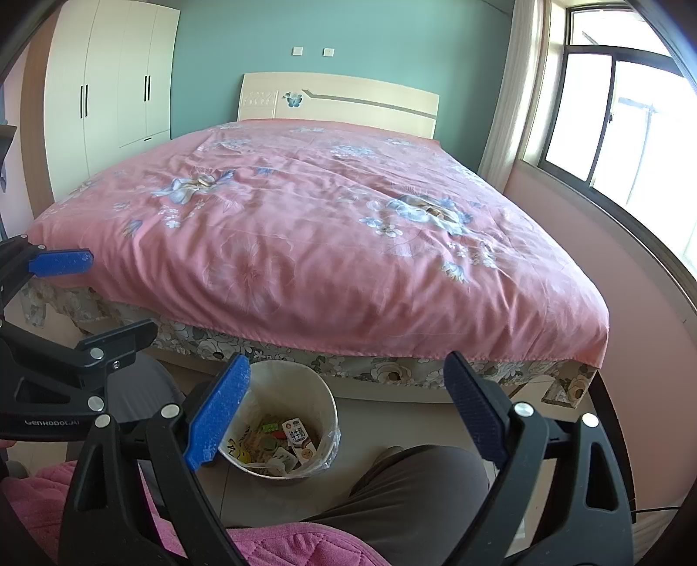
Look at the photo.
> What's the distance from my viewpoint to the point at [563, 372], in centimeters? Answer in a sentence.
The point at [563, 372] is at a depth of 52.9 centimeters.
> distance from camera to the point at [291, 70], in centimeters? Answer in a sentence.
From the viewpoint of this photo, the point at [291, 70] is 180.3 centimeters away.
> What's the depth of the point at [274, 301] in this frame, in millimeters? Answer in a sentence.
The distance between the lens and the point at [274, 301] is 405 millimeters.
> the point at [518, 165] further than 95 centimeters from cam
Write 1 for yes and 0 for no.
1
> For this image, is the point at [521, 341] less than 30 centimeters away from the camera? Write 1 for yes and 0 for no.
0
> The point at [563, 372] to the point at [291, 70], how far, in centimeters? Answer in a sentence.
distance from the point at [563, 372] to the point at [291, 70] is roughly 275.6 centimeters
